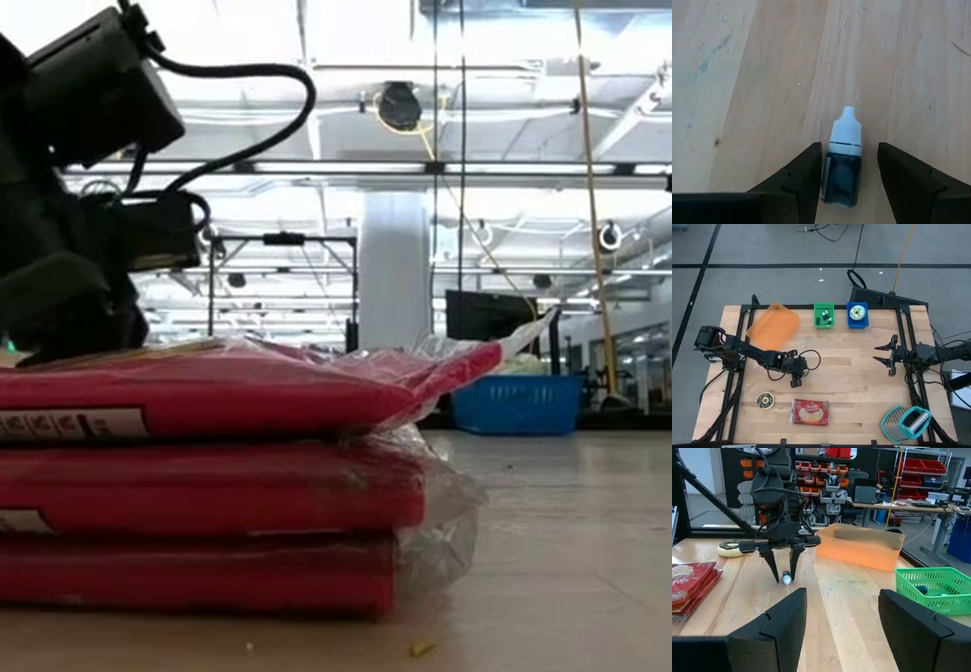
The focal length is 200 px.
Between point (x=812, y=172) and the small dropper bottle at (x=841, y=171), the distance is 2.2 centimeters.
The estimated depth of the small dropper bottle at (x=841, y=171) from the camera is 9.4 centimeters.
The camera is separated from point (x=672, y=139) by 12.1 centimeters.
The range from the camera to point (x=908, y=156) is 8.5 centimeters.
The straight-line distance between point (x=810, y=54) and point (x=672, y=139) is 9.4 centimeters.
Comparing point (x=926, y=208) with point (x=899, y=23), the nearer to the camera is point (x=926, y=208).
